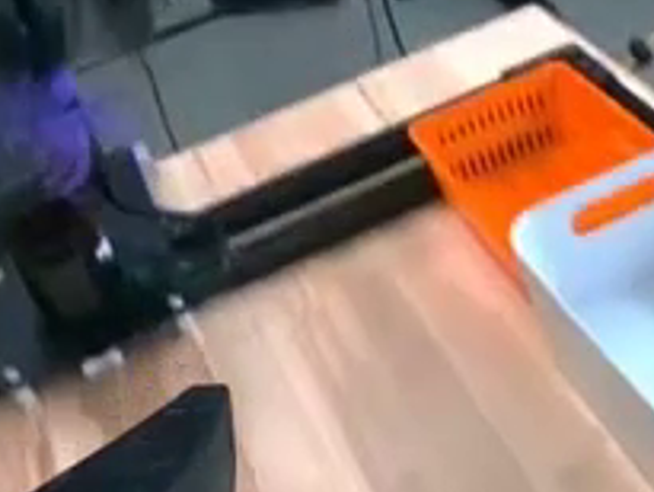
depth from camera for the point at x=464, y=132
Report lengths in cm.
about 66.4cm
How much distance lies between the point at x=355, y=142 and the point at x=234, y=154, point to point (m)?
about 0.107m
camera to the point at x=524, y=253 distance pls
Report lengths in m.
about 0.506m
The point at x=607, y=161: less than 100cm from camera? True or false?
true
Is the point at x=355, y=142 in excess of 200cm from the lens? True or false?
false
